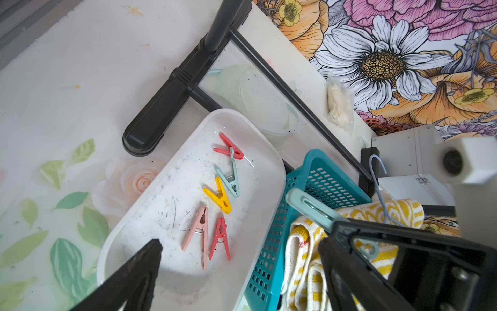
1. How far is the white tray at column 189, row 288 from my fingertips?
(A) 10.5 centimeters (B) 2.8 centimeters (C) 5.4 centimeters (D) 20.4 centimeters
D
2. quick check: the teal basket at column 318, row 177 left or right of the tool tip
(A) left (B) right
B
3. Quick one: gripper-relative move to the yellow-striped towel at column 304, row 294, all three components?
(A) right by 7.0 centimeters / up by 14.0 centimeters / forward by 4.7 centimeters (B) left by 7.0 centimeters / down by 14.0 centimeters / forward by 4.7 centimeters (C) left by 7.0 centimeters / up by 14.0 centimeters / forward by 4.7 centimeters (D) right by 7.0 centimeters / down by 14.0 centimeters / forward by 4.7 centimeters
D
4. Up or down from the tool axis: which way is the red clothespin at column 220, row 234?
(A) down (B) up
A
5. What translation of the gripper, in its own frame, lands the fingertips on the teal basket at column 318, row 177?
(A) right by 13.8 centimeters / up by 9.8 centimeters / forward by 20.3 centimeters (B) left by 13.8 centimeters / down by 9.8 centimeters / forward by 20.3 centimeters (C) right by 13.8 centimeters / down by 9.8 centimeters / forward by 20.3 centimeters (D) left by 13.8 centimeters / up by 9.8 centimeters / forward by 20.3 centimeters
C
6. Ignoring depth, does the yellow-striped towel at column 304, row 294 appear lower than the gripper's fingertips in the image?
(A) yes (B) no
A
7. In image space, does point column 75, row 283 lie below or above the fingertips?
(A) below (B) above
A
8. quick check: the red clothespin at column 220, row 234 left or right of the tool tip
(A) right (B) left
B
